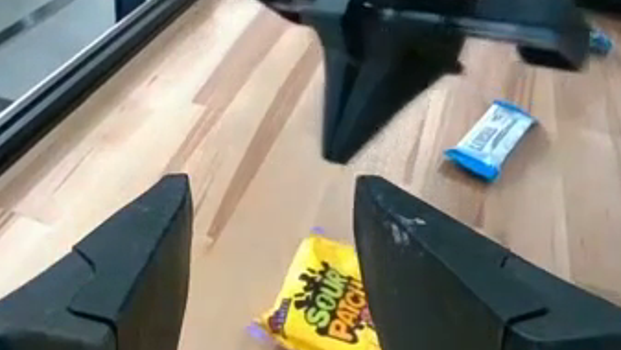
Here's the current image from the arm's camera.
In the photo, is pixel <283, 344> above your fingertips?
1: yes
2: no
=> 2: no
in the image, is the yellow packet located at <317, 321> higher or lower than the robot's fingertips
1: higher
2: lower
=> 2: lower
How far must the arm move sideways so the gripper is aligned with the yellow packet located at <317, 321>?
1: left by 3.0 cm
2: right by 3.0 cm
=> 2: right by 3.0 cm
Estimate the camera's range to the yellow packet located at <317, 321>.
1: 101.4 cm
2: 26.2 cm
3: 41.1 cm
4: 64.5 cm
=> 2: 26.2 cm
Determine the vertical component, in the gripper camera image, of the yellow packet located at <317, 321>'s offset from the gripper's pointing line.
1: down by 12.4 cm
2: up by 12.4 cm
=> 1: down by 12.4 cm
